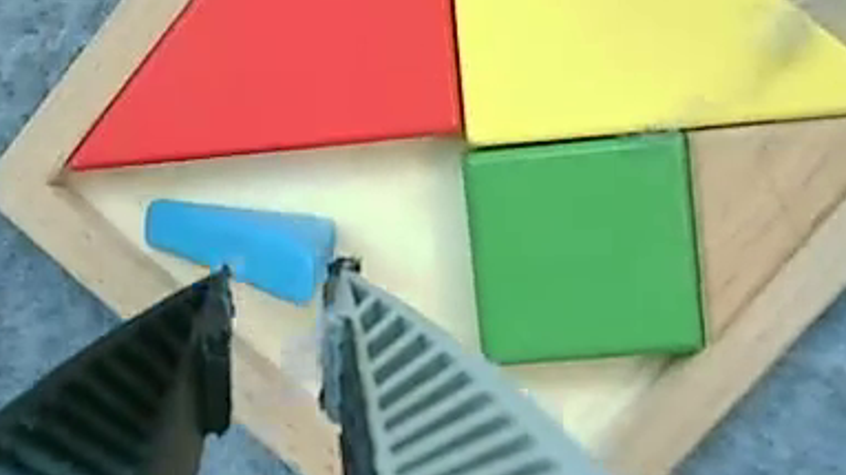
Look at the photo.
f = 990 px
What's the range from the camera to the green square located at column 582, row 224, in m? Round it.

0.16 m.

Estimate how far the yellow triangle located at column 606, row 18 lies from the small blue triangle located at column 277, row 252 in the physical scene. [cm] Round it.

7 cm.

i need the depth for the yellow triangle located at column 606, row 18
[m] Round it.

0.16 m.

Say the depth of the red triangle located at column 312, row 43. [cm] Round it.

17 cm.

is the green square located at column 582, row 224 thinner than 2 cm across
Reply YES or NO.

NO.

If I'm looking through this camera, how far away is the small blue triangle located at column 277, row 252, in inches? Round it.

7 in.

